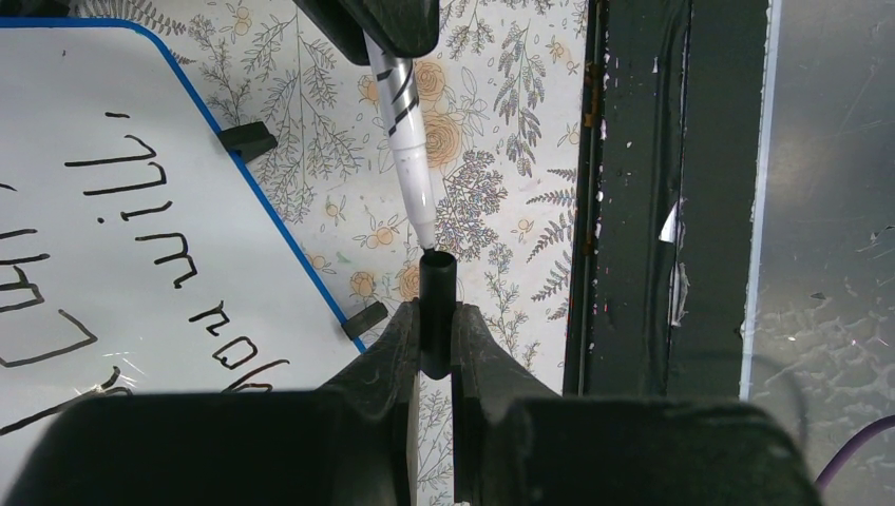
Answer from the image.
Query: Looking from the bottom of the picture upward, is the marker at pixel x=393, y=69 seen later than the lettering at pixel x=159, y=236?
Result: Yes
Query: Which direction, right or left, is a sideways-moving arm going if it passes over the lettering at pixel x=159, y=236 before the marker at pixel x=393, y=69?
Result: Right
Query: Under the convention that brightness falls off with distance from the lens in a depth image, which object shows up more dimly, the lettering at pixel x=159, y=236 or the marker at pixel x=393, y=69?
Result: The lettering
Query: Would you need to subtract from the lettering at pixel x=159, y=236's x-coordinate to reach the centre's x?
Result: No
Query: Which direction of camera yaw, left or right, would bring the whiteboard at pixel x=166, y=297 closer to the middle of the image?
Result: Left
